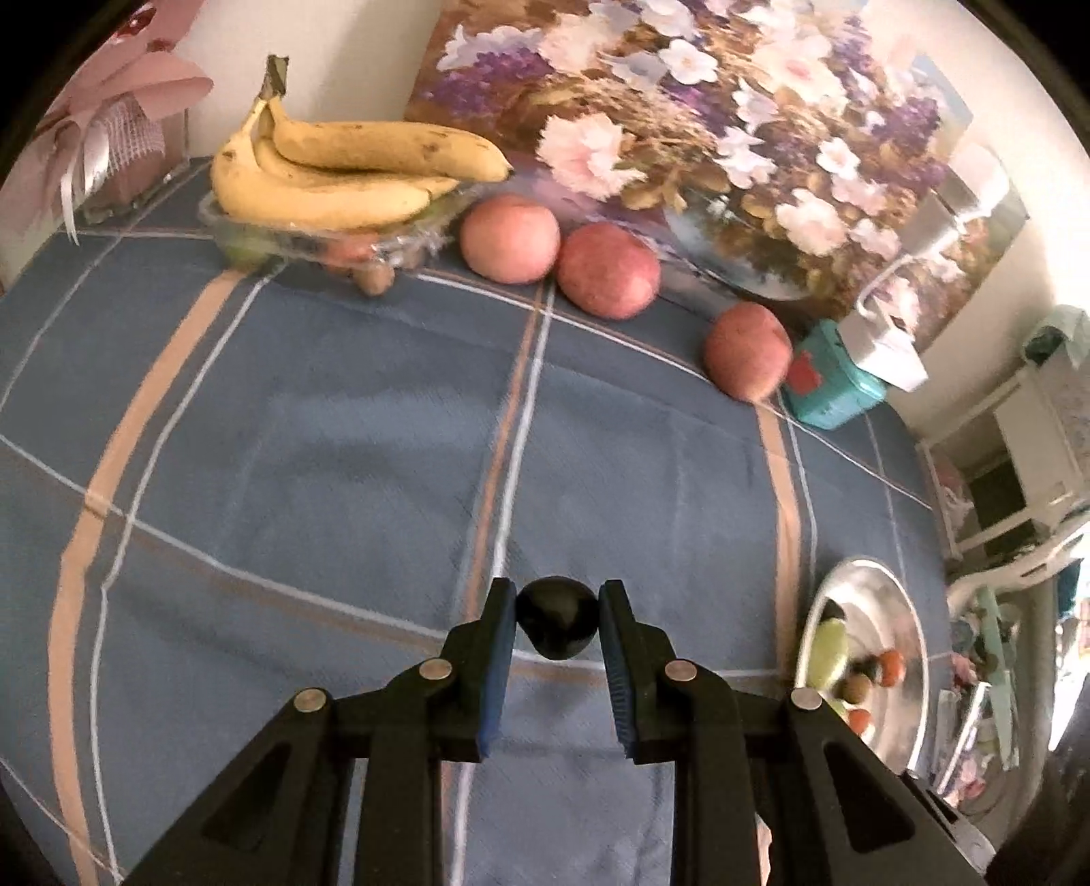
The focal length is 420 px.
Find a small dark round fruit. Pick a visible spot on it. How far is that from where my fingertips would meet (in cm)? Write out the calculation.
Where the fingertips would meet: pixel (550, 588), depth ≈ 13.1 cm
Small dark round fruit: pixel (557, 617), depth ≈ 11.4 cm
Forward = object depth - fingertip depth = 11.4 - 13.1 = -1.7 cm
Right of the fingertips ≈ 0.2 cm
Down from the fingertips ≈ 0.4 cm
Straight-line distance = √(forward² + right² + down²) = √((-1.7)² + 0.2² + 0.4²) = 1.8 cm
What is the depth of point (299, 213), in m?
0.177
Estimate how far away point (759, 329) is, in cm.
27.8
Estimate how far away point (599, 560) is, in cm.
21.9
